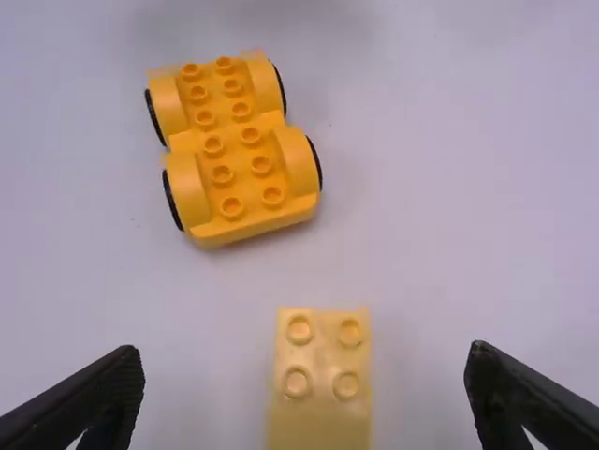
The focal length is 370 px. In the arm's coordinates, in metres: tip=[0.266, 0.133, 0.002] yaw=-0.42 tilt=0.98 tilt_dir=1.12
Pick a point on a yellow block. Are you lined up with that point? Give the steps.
Yellow block: pixel (321, 413)
Spot straight below the gripper: (301, 375)
Error right in the picture ≈ 0.006 m
Error up in the picture ≈ -0.011 m
Picture right, in the arm's axes = (cos(yaw), sin(yaw)) = (cos(-0.42), sin(-0.42)) = (0.913, -0.408)
Picture up, in the arm's axes = (-sin(yaw), cos(yaw)) = (0.408, 0.913)
Move = error right * picture right + error up * picture up = 0.006 * (0.913, -0.408) + (-0.011) * (0.408, 0.913) = (0.001, -0.012) m
Target = tip + move = (0.266, 0.133) + (0.001, -0.012) = (0.267, 0.121) m
Length of the move = sqrt(0.001^2 + (-0.012)^2) = 0.012 m
Lined up (within 0.02 m)? 0.012 < 0.02, so yes
